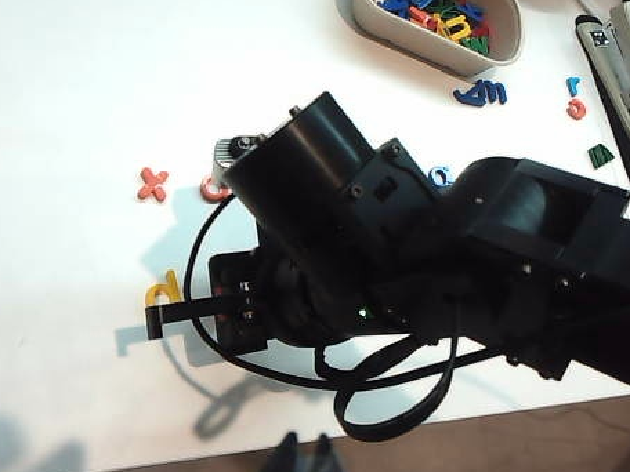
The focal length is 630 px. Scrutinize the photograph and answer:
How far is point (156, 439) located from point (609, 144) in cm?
55.8

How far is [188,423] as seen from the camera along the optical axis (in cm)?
43.3

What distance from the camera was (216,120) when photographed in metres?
0.52

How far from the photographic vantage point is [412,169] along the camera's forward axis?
25.7 centimetres

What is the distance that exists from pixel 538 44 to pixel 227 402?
524 millimetres

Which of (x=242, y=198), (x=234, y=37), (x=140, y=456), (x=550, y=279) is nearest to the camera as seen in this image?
(x=550, y=279)

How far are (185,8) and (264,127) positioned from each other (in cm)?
12.5

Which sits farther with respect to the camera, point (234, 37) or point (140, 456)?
point (234, 37)

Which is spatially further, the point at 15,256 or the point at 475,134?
the point at 475,134

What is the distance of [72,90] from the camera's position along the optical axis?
0.48 metres

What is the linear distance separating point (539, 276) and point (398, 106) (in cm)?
41.0

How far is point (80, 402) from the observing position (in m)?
0.42

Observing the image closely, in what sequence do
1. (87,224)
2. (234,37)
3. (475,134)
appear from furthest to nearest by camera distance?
(475,134), (234,37), (87,224)

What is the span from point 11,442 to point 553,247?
1.123 feet

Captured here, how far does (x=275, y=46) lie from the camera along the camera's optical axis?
566 mm

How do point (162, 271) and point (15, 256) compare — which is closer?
point (15, 256)

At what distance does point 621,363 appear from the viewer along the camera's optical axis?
20.1 centimetres

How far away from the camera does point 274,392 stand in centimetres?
45.9

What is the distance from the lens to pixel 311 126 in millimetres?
242

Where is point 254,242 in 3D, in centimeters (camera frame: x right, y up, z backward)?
(-4.6, -0.5, -49.3)

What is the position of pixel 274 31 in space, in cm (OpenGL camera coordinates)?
(-3.7, 18.8, -57.1)

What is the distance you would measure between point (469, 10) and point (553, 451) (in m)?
1.08

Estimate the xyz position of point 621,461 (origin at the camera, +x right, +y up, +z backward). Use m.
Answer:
(0.703, -0.520, -1.424)
